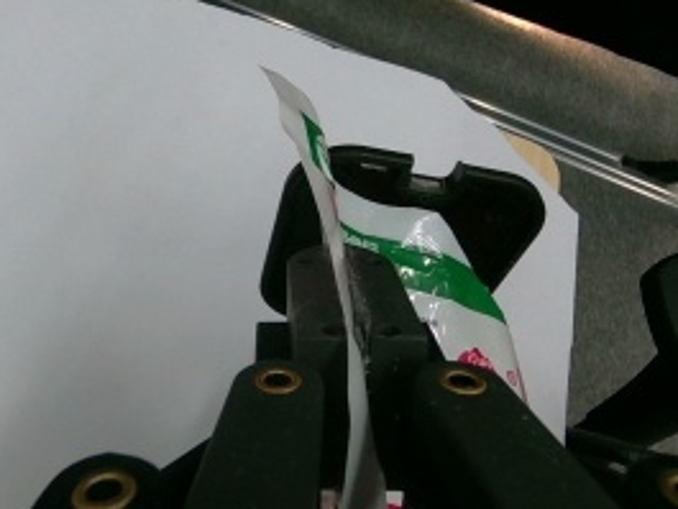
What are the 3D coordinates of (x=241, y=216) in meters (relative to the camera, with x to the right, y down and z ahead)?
(-0.055, -0.021, 0.307)

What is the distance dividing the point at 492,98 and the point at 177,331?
1348 millimetres

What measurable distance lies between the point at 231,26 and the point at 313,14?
1.162m

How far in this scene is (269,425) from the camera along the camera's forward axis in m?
0.064

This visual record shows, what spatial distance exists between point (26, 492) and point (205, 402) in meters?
0.083

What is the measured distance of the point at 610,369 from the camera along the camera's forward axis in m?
1.174

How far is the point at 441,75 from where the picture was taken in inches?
57.04

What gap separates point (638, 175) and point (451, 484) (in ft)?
5.163

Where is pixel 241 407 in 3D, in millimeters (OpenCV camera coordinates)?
(-12, 19, 66)

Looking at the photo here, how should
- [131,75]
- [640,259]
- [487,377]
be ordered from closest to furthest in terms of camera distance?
1. [487,377]
2. [131,75]
3. [640,259]

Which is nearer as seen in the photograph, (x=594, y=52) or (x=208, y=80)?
(x=208, y=80)

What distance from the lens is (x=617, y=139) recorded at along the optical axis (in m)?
1.502

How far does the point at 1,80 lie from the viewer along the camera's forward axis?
306 mm

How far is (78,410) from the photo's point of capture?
239mm

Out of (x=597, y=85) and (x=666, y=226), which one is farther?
(x=597, y=85)

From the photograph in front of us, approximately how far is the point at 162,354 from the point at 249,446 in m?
0.216

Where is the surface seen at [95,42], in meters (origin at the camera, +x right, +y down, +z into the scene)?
(-0.154, -0.135, 0.336)

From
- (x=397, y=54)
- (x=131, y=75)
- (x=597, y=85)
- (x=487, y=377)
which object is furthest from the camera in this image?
(x=597, y=85)

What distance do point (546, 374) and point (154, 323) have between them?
0.210m

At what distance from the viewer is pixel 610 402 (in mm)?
523

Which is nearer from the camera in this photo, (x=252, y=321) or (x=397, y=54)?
(x=252, y=321)

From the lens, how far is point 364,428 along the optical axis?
0.082 meters

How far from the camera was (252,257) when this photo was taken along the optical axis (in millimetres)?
297
